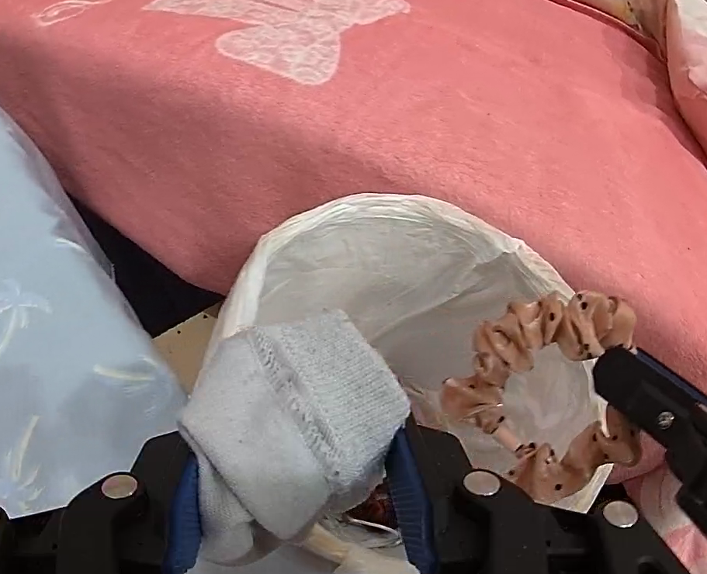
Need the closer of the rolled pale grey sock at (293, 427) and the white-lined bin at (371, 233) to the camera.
rolled pale grey sock
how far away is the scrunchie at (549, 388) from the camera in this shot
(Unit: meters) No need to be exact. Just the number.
0.32
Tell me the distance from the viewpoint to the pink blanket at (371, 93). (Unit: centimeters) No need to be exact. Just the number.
36
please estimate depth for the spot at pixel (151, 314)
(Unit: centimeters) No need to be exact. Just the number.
53
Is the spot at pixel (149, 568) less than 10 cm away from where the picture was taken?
yes
